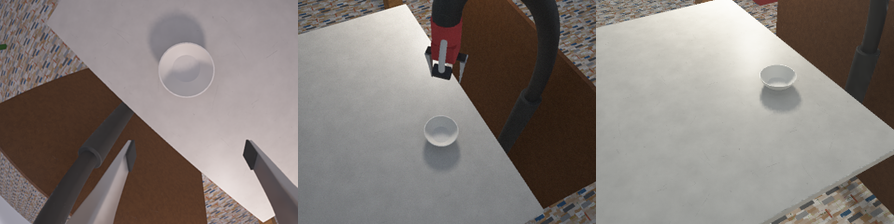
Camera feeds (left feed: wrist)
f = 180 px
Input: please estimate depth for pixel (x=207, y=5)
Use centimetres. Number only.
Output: 34.5
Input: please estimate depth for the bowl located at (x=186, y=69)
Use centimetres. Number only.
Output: 40.8
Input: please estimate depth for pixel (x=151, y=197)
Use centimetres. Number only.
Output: 75.5
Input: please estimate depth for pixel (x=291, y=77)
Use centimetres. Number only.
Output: 35.7
